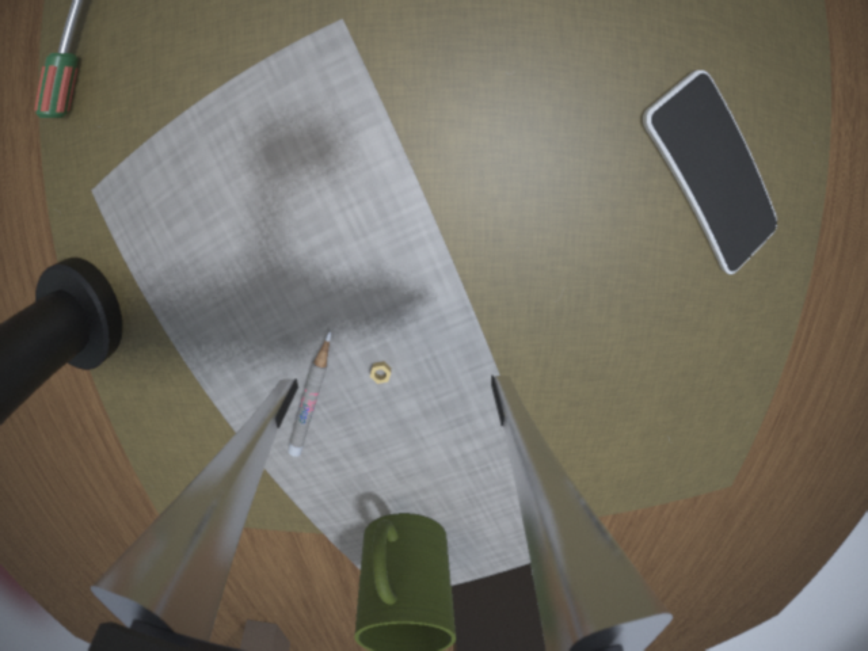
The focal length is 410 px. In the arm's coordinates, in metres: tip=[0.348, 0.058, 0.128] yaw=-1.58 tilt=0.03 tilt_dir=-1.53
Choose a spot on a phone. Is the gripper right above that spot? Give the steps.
Phone: at (712, 168)
Going straight down, the gripper lands at: (400, 290)
Error right in the picture ≈ 0.212 m
Error up in the picture ≈ 0.086 m
Picture right, in the arm's axes = (cos(yaw), sin(yaw)) = (cos(-1.58), sin(-1.58)) = (-0.009, -1.000)
Picture up, in the arm's axes = (-sin(yaw), cos(yaw)) = (1.000, -0.009)
Move = error right * picture right + error up * picture up = 0.212 * (-0.009, -1.000) + 0.086 * (1.000, -0.009) = (0.084, -0.213) m
New position = tip + move = (0.348, 0.058) + (0.084, -0.213) = (0.432, -0.155) m
Length of the move = sqrt(0.084^2 + (-0.213)^2) = 0.229 m
Lined up (within 0.02 m)? 0.229 >= 0.02, so no
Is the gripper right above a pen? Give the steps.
Pen: at (309, 399)
Going straight down, the gripper lands at: (400, 290)
Error right in the picture ≈ -0.067 m
Error up in the picture ≈ -0.073 m
Picture right, in the arm's axes = (cos(yaw), sin(yaw)) = (cos(-1.58), sin(-1.58)) = (-0.009, -1.000)
Picture up, in the arm's axes = (-sin(yaw), cos(yaw)) = (1.000, -0.009)
Move = error right * picture right + error up * picture up = -0.067 * (-0.009, -1.000) + (-0.073) * (1.000, -0.009) = (-0.072, 0.068) m
New position = tip + move = (0.348, 0.058) + (-0.072, 0.068) = (0.276, 0.126) m
Length of the move = sqrt((-0.072)^2 + 0.068^2) = 0.099 m
Lined up (within 0.02 m)? 0.099 >= 0.02, so no
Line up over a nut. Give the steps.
Nut: at (384, 368)
Going straight down, the gripper lands at: (400, 290)
Error right in the picture ≈ -0.014 m
Error up in the picture ≈ -0.051 m
Picture right, in the arm's axes = (cos(yaw), sin(yaw)) = (cos(-1.58), sin(-1.58)) = (-0.009, -1.000)
Picture up, in the arm's axes = (-sin(yaw), cos(yaw)) = (1.000, -0.009)
Move = error right * picture right + error up * picture up = -0.014 * (-0.009, -1.000) + (-0.051) * (1.000, -0.009) = (-0.051, 0.014) m
New position = tip + move = (0.348, 0.058) + (-0.051, 0.014) = (0.297, 0.072) m
Length of the move = sqrt((-0.051)^2 + 0.014^2) = 0.053 m
Lined up to begin with (within 0.02 m)? 0.053 >= 0.02, so no
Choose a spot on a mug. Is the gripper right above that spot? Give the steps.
Mug: at (410, 586)
Going straight down, the gripper lands at: (400, 290)
Error right in the picture ≈ -0.005 m (measured parallel to the ground, though from here the point appears right of the landing spot)
Error up in the picture ≈ -0.206 m
Picture right, in the arm's axes = (cos(yaw), sin(yaw)) = (cos(-1.58), sin(-1.58)) = (-0.009, -1.000)
Picture up, in the arm's axes = (-sin(yaw), cos(yaw)) = (1.000, -0.009)
Move = error right * picture right + error up * picture up = -0.005 * (-0.009, -1.000) + (-0.206) * (1.000, -0.009) = (-0.206, 0.007) m
New position = tip + move = (0.348, 0.058) + (-0.206, 0.007) = (0.142, 0.065) m
Length of the move = sqrt((-0.206)^2 + 0.007^2) = 0.206 m
Lined up (within 0.02 m)? 0.206 >= 0.02, so no
